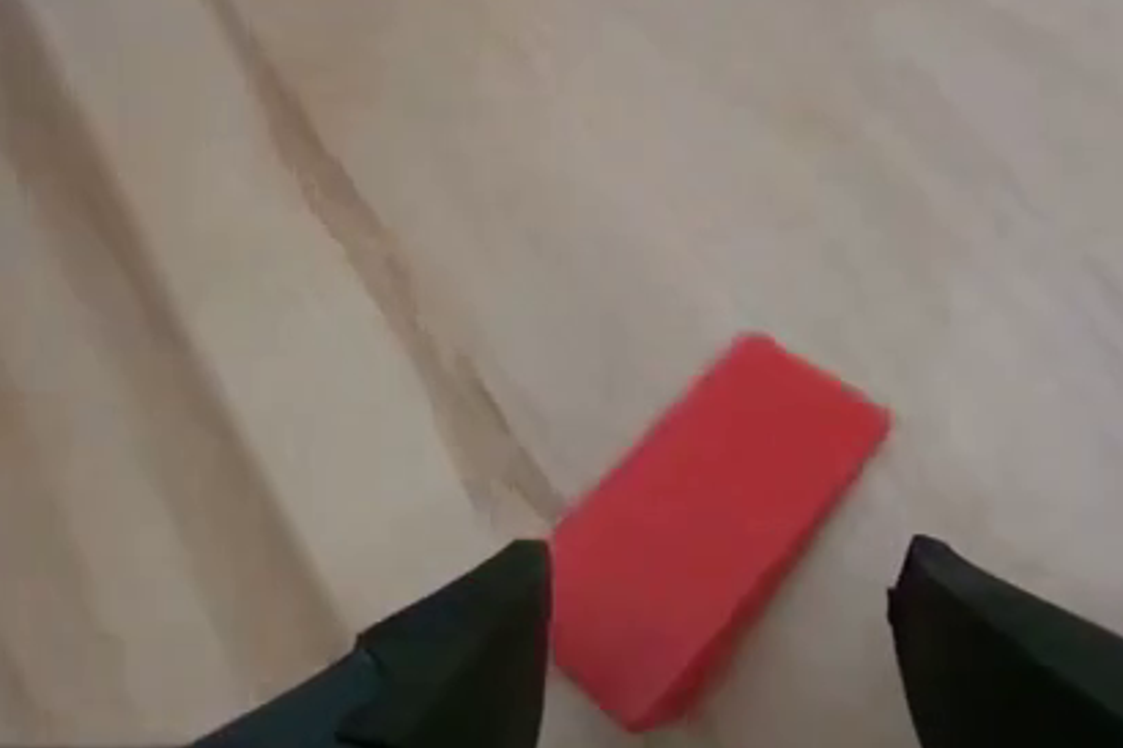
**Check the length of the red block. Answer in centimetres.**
6.0 cm

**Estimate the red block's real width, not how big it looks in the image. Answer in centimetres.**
3.0 cm

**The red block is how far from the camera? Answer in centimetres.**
13.5 cm

